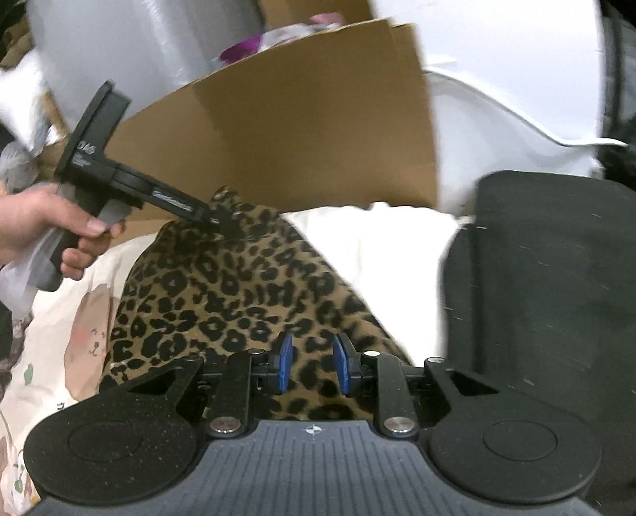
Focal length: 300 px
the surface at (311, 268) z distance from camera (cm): 25.0
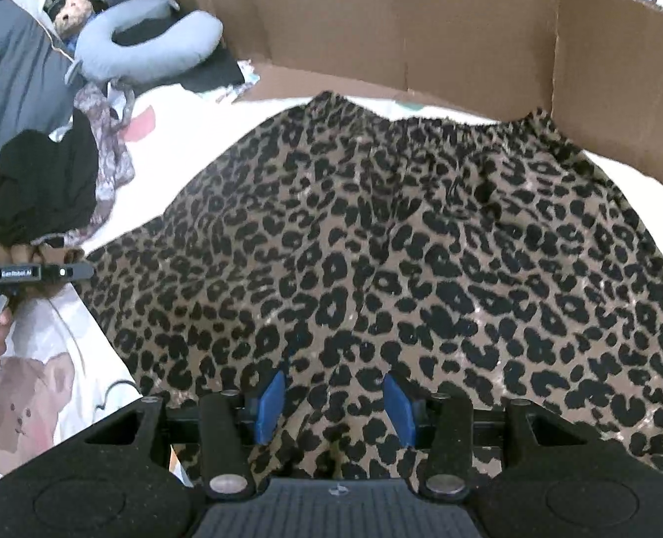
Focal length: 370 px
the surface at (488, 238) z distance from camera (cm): 27.4
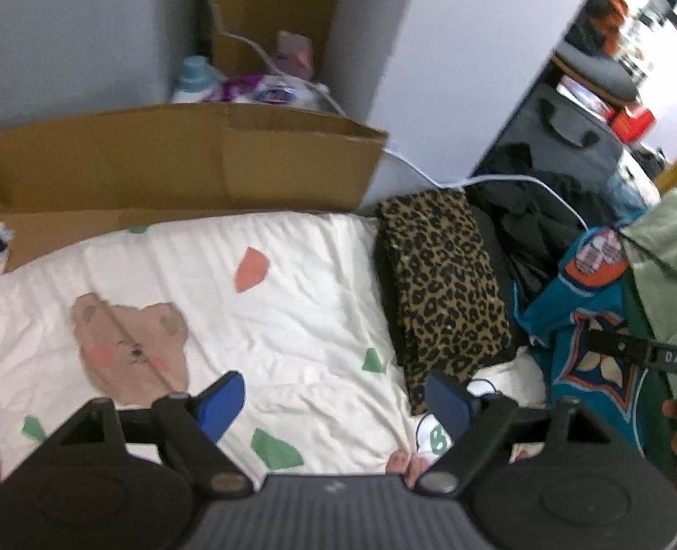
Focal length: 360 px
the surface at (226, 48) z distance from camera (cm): 53.7
